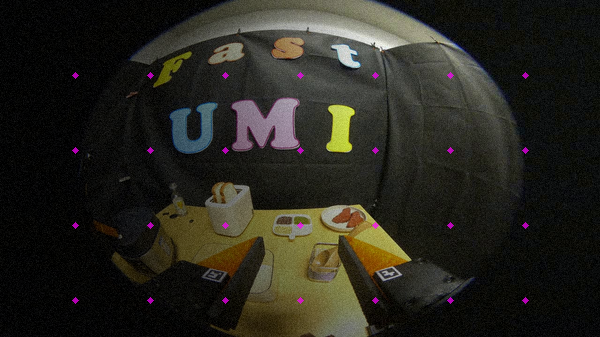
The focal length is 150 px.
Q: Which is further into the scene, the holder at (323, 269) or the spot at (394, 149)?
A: the spot at (394, 149)
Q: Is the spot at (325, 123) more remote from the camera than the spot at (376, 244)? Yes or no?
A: yes
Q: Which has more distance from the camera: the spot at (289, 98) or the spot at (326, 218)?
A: the spot at (289, 98)
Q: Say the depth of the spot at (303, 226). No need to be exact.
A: about 22 inches
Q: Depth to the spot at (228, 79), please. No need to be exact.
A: about 25 inches
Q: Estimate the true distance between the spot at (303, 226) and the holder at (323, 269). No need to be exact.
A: about 12 inches
